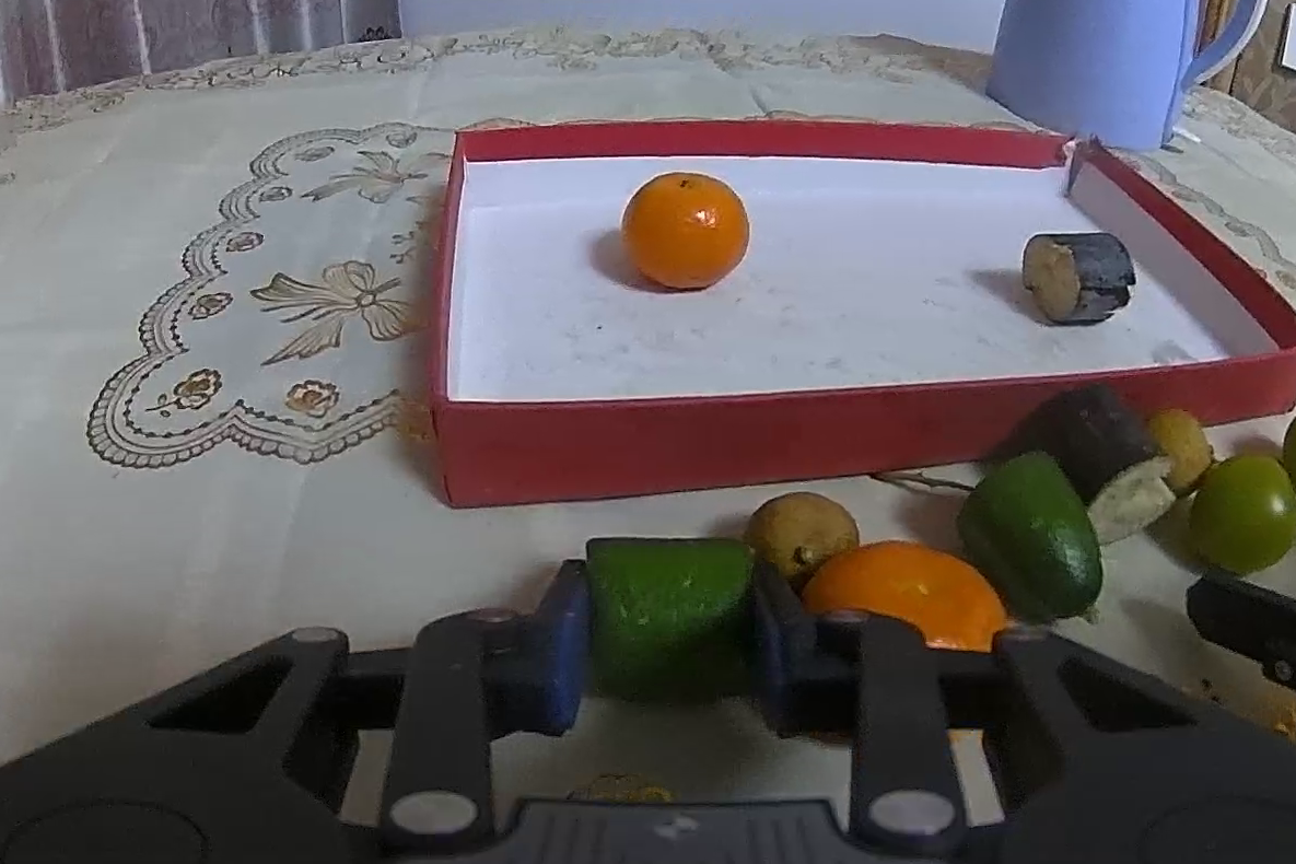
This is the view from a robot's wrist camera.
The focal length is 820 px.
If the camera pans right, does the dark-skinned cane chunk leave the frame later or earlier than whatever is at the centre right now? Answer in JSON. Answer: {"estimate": "later"}
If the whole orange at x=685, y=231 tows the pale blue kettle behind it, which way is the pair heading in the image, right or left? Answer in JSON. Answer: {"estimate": "left"}
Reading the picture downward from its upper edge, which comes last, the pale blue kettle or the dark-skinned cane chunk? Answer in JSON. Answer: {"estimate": "the dark-skinned cane chunk"}
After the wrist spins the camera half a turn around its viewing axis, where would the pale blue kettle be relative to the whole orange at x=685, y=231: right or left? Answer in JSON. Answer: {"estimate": "left"}
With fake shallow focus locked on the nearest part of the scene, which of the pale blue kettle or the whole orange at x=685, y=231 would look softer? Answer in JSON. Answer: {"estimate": "the pale blue kettle"}
